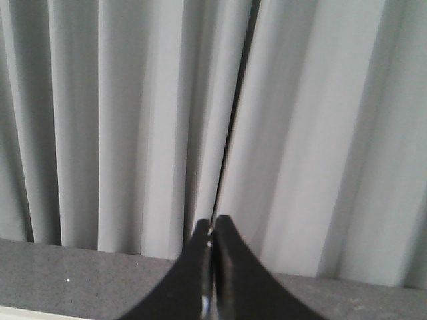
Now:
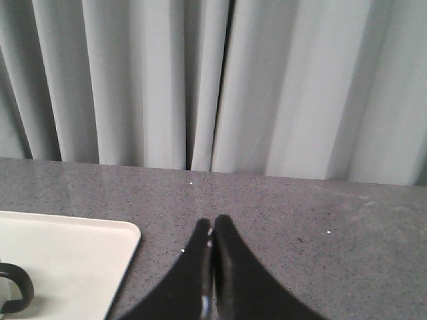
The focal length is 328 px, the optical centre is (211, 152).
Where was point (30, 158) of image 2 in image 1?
[31, 241]
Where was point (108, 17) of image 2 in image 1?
[120, 122]
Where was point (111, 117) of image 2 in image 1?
[114, 207]
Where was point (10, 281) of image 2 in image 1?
out of view
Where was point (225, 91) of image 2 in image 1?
[222, 190]
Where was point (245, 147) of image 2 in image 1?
hidden
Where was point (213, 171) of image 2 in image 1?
hidden
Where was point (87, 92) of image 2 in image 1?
[93, 181]
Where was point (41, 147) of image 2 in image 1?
[43, 230]
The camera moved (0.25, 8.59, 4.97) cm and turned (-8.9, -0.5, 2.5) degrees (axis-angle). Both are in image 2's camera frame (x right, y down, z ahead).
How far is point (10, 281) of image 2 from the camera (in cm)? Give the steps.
Match in image 1: out of view, so can't triangulate
Depth by eye ≈ 38.2 cm
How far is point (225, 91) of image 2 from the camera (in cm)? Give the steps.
Match in image 1: (222, 190)
Lens distortion: small
Corrected for the turn = (222, 190) rotated by (8.9, 0.5, -2.5) degrees = (225, 138)
Disparity in y = 138 - 91 = 47 px
Pixels from centre = 138 - 152 = -14 px
Depth = (focal length * move down - pixels from centre * move ahead) / disparity = (328 * 8.59 - (-14) * 4.97) / 47 = (2817.52 - (-69.58)) / 47 = 2887.1 / 47 = 61.4 cm
